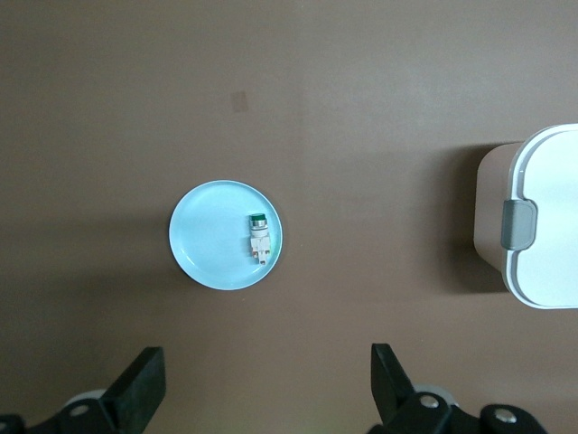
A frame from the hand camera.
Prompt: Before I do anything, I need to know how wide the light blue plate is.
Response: The physical width of the light blue plate comes out to 7.3in.

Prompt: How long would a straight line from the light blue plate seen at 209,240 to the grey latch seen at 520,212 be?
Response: Taking depth into account, the light blue plate seen at 209,240 and the grey latch seen at 520,212 are 17.7in apart.

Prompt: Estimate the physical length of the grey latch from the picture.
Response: The maximum extent of the grey latch is roughly 2.5in.

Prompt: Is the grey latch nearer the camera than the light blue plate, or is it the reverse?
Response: Measured from the camera, the closer of the grey latch and the light blue plate is the grey latch.

